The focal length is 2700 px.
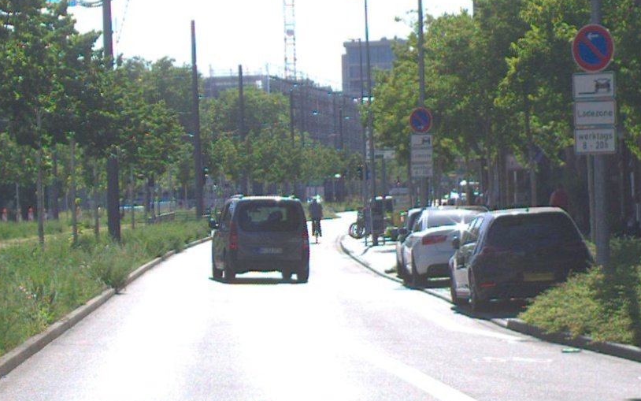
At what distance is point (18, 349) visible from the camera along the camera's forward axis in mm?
26506

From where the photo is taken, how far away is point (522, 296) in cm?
3814

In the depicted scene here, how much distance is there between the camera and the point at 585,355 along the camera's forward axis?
92.3 ft

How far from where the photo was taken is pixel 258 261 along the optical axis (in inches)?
2230
